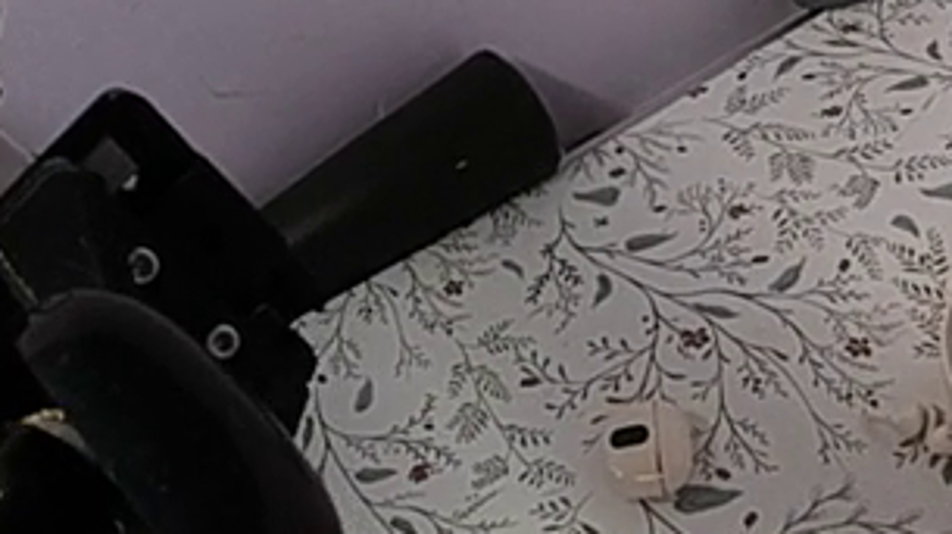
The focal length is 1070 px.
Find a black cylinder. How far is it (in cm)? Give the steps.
Location: (469, 142)
Endpoints: (379, 122), (451, 228)
Apparent size = √((451 − 379)² + (228 − 122)²) = 128 px
Actual size ≈ 8.4 cm
Depth = focal length × actual size ÷ apparent size = 1070 × 8.4 ÷ 128 = 70.2 cm
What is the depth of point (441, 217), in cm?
69.5
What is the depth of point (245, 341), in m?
0.201
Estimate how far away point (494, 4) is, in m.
0.752
